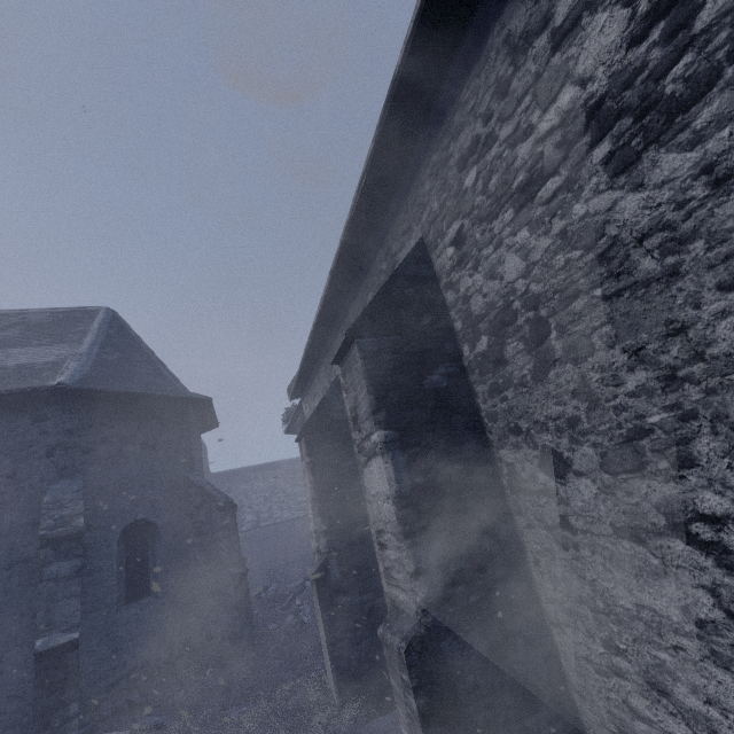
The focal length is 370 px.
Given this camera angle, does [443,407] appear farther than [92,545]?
No

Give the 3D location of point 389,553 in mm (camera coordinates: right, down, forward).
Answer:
(193, 1609, 3168)

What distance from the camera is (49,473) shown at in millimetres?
8242

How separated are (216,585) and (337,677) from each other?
5078 millimetres

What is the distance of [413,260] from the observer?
3982 millimetres

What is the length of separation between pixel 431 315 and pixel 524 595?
2.61 meters

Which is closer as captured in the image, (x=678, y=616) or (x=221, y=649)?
(x=678, y=616)

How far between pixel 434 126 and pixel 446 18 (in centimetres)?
84

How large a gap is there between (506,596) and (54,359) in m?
11.9

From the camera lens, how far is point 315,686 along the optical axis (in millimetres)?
6617

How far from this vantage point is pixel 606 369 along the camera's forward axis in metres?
2.32

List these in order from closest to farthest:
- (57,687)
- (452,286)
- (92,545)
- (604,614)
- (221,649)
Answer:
1. (604,614)
2. (452,286)
3. (57,687)
4. (92,545)
5. (221,649)

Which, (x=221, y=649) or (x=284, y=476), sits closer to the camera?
(x=221, y=649)

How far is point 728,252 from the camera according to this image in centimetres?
171

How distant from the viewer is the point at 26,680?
695 cm

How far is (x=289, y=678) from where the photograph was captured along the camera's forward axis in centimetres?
753

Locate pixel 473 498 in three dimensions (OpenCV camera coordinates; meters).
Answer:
(0.93, 1.15, 3.22)

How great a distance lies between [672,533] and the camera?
2.05 metres

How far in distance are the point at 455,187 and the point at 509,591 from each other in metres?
3.62

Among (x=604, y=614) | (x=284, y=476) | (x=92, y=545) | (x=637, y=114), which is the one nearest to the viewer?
(x=637, y=114)

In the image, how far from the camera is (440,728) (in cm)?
253

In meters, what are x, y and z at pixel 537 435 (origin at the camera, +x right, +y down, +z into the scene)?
(1.35, 0.54, 2.90)

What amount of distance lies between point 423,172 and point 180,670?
11.8 metres
